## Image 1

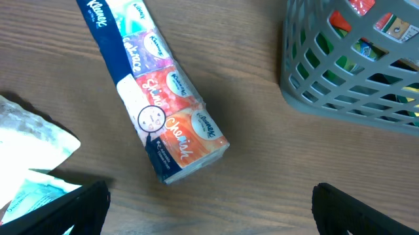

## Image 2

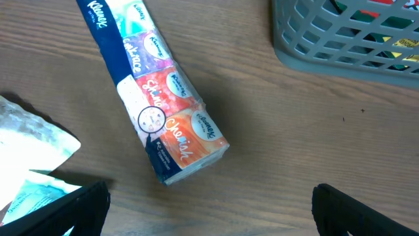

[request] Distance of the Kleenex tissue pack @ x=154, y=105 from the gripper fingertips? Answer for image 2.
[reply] Around 13.5 cm
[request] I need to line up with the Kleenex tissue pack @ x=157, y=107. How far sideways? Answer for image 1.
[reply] Left: 5.2 cm
